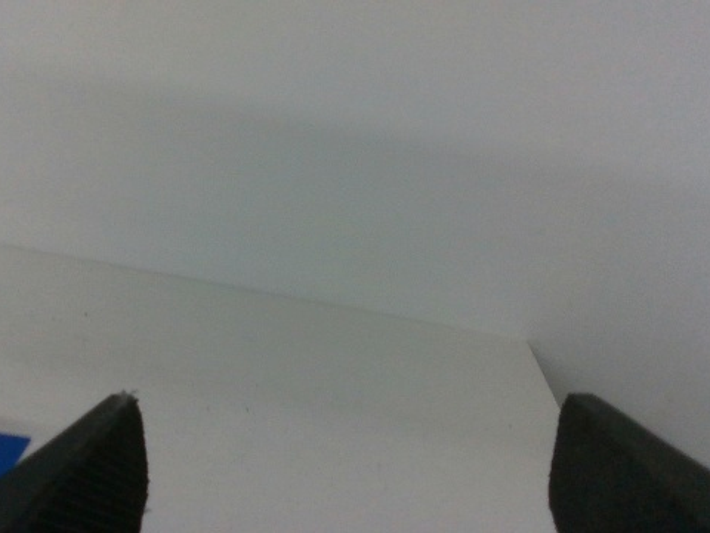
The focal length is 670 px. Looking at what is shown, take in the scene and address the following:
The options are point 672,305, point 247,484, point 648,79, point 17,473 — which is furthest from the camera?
point 672,305

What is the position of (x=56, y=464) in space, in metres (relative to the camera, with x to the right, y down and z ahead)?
(-0.039, 0.026, 0.086)

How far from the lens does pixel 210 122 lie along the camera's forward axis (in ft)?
1.929

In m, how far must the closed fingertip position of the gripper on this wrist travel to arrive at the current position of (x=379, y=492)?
0.317

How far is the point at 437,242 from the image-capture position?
634 millimetres

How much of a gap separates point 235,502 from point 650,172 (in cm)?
45.7

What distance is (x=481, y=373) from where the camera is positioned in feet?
1.945

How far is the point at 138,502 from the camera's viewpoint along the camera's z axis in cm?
10.8

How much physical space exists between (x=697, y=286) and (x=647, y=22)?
0.810 ft

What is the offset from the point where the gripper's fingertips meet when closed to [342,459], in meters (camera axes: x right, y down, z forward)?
(-0.007, 0.094, 0.319)

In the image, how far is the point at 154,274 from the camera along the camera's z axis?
25.27 inches

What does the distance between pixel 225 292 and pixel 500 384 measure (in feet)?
0.870

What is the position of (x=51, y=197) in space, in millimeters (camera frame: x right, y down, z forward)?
(-285, -65, 611)

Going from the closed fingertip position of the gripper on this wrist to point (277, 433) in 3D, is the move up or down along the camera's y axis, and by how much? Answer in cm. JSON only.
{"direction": "down", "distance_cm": 8.0}

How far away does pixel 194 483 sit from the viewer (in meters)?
0.387

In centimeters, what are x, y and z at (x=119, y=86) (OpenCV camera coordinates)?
(-20.6, -15.7, 57.4)

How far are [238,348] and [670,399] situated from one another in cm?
44.4

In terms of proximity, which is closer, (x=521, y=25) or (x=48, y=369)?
(x=48, y=369)

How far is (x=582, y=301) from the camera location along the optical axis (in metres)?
0.658

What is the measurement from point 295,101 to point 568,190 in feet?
0.843

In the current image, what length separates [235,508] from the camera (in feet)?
1.230

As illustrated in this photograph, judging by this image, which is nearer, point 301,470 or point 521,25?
point 301,470

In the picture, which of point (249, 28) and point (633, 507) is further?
point (249, 28)

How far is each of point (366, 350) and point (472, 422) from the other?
0.381 ft

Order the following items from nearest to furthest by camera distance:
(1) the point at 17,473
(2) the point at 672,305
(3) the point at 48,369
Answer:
(1) the point at 17,473, (3) the point at 48,369, (2) the point at 672,305

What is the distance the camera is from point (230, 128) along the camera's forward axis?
1.936 feet

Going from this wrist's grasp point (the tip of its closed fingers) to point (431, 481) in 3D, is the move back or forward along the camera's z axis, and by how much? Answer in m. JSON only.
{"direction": "forward", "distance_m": 0.319}
